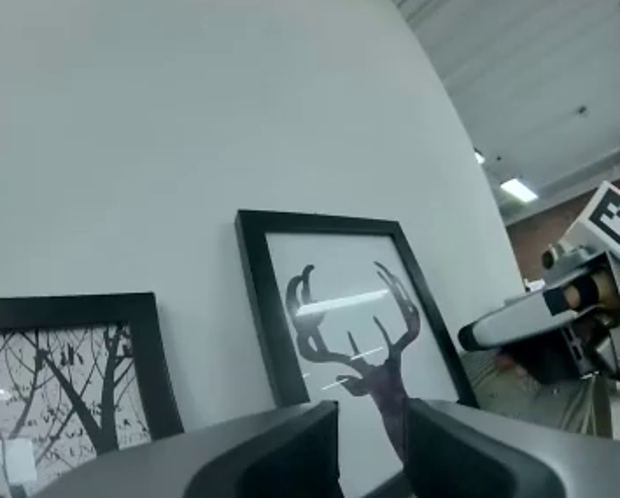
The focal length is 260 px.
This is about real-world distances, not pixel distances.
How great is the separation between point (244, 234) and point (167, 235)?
1.87 inches

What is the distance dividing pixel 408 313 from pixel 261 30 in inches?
14.41

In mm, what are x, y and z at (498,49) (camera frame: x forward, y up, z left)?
(1278, 1409, -1187)

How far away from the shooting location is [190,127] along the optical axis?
196 millimetres

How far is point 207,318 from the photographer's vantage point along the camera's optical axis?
6.08 inches

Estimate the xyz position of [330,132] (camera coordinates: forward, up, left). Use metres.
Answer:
(0.276, 0.126, -0.018)

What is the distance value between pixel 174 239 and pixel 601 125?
4.072 m

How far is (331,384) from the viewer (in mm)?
144

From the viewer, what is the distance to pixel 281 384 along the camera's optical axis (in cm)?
13.4

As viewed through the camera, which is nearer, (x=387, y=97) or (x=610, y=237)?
(x=610, y=237)

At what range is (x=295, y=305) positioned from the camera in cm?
16.4

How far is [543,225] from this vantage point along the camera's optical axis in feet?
11.343

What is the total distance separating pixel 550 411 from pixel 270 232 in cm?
26.2

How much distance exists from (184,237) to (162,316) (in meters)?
0.050

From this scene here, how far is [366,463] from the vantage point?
123 mm

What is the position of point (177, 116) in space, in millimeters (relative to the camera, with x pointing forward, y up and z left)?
(193, 101, 105)

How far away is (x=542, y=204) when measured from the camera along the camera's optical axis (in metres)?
3.399

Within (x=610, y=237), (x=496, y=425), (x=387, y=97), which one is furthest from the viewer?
(x=387, y=97)

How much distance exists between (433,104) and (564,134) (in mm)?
3182

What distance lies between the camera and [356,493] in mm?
111

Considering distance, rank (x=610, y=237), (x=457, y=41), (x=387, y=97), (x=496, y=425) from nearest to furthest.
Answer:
(x=496, y=425) → (x=610, y=237) → (x=387, y=97) → (x=457, y=41)

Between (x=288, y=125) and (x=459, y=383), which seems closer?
(x=459, y=383)

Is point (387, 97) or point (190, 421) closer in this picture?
point (190, 421)
